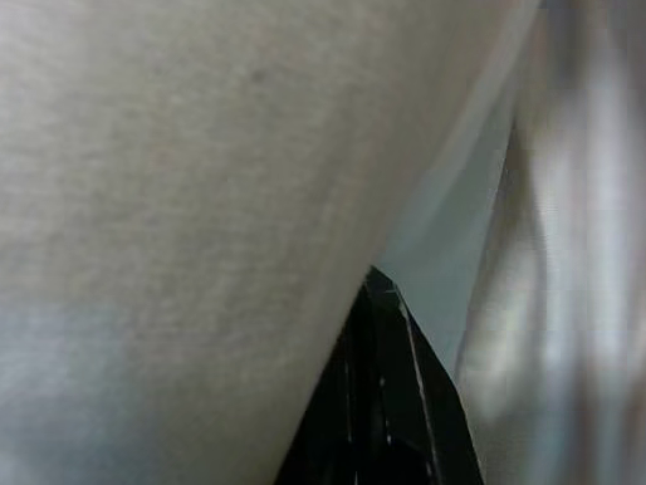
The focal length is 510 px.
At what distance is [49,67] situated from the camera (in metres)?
0.057

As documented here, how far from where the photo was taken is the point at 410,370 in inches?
2.82

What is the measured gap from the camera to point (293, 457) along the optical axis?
64 mm

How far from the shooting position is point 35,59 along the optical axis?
0.057 metres

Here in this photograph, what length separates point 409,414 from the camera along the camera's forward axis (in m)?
0.068

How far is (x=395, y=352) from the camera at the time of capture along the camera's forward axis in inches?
2.85

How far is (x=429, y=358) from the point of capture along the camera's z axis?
0.243ft

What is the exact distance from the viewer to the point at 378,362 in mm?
71

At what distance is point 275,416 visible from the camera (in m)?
0.065
